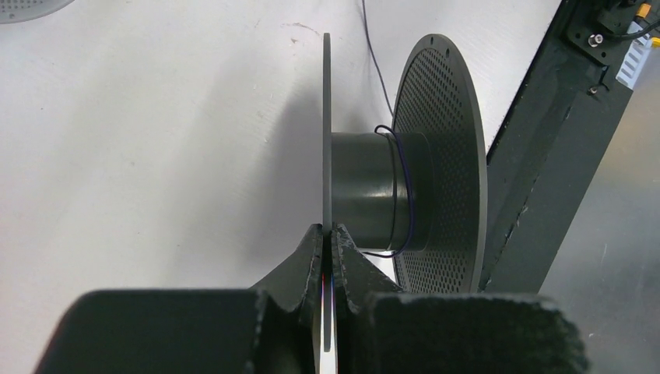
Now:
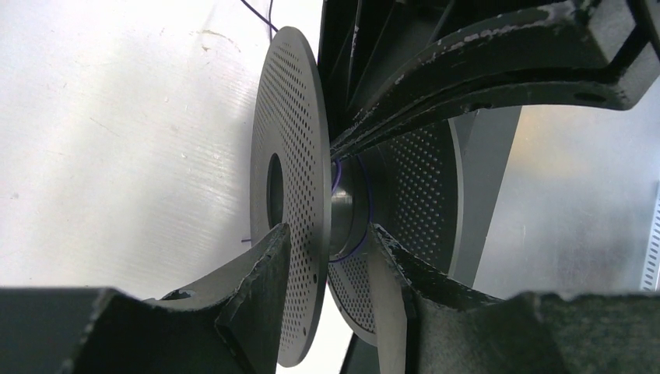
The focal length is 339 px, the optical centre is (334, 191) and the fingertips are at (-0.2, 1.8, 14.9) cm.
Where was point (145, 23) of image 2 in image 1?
[243, 16]
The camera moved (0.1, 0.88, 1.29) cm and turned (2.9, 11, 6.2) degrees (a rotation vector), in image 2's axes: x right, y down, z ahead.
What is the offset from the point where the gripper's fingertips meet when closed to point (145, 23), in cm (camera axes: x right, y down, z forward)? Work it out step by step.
Match in image 1: (243, 16)
Lens distortion: small, but the parallax is too slight for a reliable depth
Depth ≈ 28.1 cm
Right of the camera ≈ -16.0 cm
Down from the camera ≈ -14.1 cm
From the fingertips = (right, down, depth) − fingertips = (-16.0, -14.1, 28.1) − (-0.2, 1.8, 14.9) = (-15.8, -15.9, 13.2) cm
Would the fingertips close on that exact spot? no
